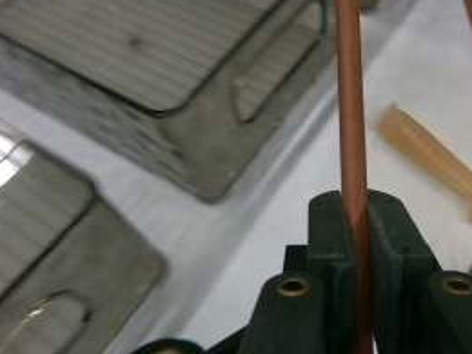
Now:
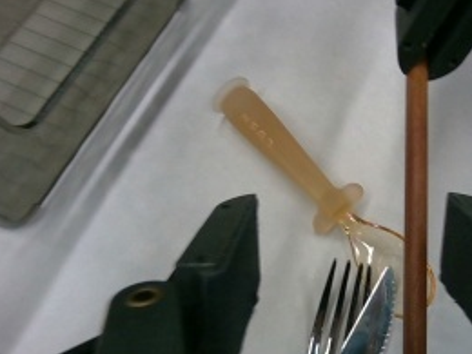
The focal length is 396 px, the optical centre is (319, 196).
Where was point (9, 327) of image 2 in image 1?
[205, 278]
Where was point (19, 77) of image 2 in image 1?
[254, 84]
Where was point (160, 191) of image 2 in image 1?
[323, 187]
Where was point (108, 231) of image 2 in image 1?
[281, 213]
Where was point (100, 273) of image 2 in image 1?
[275, 244]
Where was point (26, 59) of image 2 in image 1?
[261, 72]
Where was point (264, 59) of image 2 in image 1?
[405, 94]
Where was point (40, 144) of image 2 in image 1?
[247, 138]
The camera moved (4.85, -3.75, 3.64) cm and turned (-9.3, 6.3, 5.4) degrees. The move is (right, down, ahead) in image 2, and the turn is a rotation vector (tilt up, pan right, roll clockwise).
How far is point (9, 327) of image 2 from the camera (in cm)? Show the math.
Match in image 1: (205, 278)
Lens distortion: small
Corrected for the turn = (205, 278) rotated by (9.3, -6.3, -5.4) degrees = (165, 227)
Shift in x = 165 - 9 = 156 px
Pixels from centre = 165 - 319 = -154 px
Depth = (focal length * move right - pixels from centre * move ahead) / shift = (396 * 4.85 - (-154) * 3.64) / 156 = (1920.6 - (-560.56)) / 156 = 2481.16 / 156 = 15.9 cm
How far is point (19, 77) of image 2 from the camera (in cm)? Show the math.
Match in image 1: (254, 84)
Lens distortion: small
Corrected for the turn = (254, 84) rotated by (9.3, -6.3, -5.4) degrees = (188, 16)
Shift in x = 188 - 19 = 169 px
Pixels from centre = 188 - 319 = -131 px
Depth = (focal length * move right - pixels from centre * move ahead) / shift = (396 * 4.85 - (-131) * 3.64) / 169 = (1920.6 - (-476.84)) / 169 = 2397.44 / 169 = 14.2 cm
